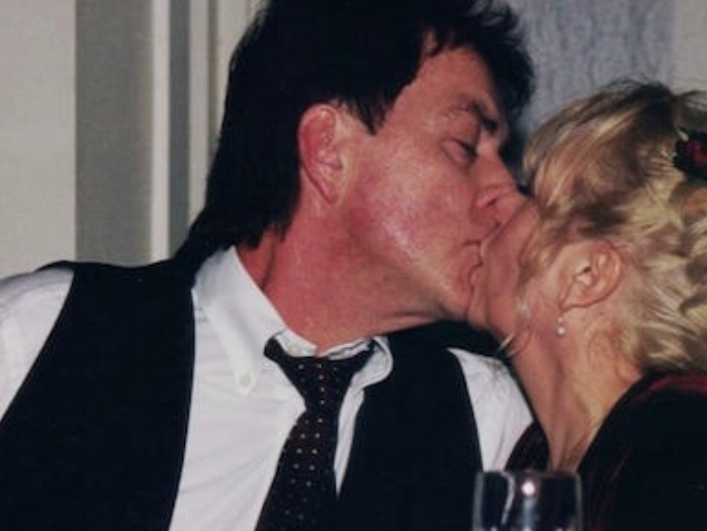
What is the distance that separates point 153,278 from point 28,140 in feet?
1.01

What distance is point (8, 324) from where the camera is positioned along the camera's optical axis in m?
1.87

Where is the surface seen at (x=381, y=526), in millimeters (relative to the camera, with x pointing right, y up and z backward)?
(33, -310, -1896)

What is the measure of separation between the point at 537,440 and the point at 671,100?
0.42 meters

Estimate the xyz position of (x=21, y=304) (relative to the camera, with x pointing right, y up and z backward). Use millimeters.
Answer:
(-385, -45, -1887)

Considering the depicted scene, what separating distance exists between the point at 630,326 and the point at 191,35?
1.07 metres

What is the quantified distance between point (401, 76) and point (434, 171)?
0.48 feet

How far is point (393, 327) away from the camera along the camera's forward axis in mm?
2114

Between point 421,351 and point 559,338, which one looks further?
point 421,351

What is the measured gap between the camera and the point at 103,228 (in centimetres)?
226

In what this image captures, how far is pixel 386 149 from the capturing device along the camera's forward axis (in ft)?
6.82

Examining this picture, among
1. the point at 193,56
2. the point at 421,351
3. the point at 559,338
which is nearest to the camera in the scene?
the point at 559,338

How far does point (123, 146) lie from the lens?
7.60 ft

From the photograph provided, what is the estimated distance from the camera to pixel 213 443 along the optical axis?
1.89 meters

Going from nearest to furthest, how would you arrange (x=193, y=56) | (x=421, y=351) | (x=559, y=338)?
(x=559, y=338)
(x=421, y=351)
(x=193, y=56)

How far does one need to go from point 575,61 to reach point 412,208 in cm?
74

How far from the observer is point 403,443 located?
76.7 inches

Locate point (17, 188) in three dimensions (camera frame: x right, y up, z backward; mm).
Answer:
(-447, 103, -2171)

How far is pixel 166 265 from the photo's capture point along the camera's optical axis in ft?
6.74

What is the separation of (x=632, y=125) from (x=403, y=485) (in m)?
0.54

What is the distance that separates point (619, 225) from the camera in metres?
1.68

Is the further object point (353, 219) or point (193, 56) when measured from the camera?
point (193, 56)
